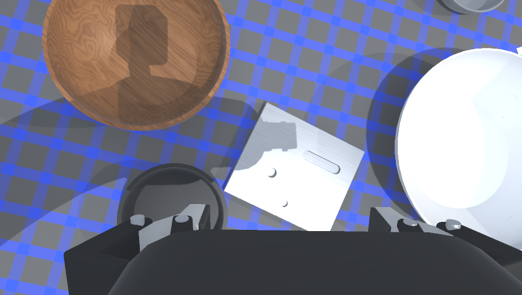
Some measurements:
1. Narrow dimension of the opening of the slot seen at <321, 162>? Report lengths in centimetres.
0.9
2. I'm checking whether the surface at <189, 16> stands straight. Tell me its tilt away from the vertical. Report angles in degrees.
41
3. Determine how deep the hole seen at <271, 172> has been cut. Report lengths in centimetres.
0.5
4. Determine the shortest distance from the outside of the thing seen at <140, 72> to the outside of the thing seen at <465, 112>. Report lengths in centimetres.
14.1
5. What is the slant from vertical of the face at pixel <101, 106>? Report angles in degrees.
28
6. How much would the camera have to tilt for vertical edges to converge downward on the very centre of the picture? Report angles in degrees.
8
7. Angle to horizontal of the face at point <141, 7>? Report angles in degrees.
48
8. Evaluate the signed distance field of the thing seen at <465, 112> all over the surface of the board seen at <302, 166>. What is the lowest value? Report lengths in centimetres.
2.6
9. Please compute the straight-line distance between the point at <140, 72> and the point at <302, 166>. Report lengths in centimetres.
15.8
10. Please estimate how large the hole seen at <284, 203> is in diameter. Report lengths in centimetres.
0.6
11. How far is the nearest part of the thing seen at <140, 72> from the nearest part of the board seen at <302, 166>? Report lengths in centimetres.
4.6
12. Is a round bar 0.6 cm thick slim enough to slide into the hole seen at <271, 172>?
Yes.
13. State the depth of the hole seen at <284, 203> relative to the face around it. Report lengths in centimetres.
0.3
